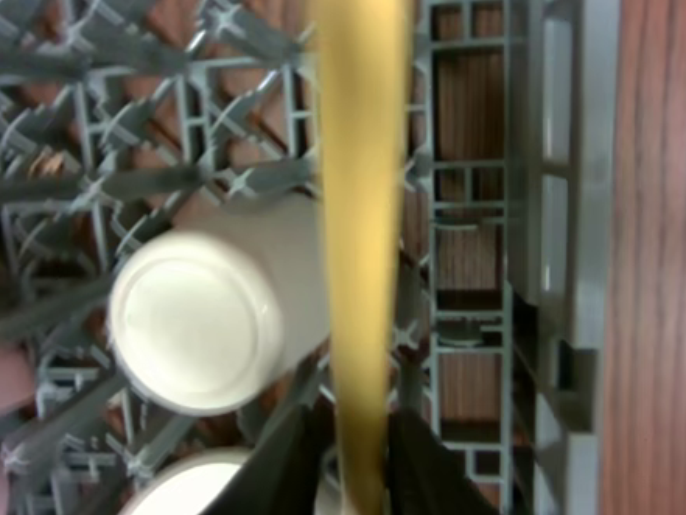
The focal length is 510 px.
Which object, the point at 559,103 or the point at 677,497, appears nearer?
the point at 559,103

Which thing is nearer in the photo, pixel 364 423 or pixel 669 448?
pixel 364 423

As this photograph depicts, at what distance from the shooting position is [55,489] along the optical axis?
29.3 centimetres

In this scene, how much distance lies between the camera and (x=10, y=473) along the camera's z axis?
0.269 metres

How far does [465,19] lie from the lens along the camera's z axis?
0.220m

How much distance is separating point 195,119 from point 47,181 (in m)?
0.070

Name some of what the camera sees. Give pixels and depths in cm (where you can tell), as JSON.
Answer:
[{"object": "yellow plate", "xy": [363, 187]}, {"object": "grey dishwasher rack", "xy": [481, 140], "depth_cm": 23.6}]

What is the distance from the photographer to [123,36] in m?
0.185

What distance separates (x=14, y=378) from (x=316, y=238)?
5.10 inches

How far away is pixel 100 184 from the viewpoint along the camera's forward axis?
0.586 feet

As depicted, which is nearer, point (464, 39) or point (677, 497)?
point (464, 39)

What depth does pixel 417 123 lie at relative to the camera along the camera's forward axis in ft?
0.764

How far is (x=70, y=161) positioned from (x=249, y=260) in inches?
6.39

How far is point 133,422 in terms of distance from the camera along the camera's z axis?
283 mm

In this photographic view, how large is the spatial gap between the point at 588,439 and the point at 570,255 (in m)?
0.059

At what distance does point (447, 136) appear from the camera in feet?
0.782

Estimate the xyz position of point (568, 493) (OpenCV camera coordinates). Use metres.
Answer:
(0.073, 0.077, 0.163)

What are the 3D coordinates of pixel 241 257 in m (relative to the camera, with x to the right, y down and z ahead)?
(-0.030, 0.000, 0.149)
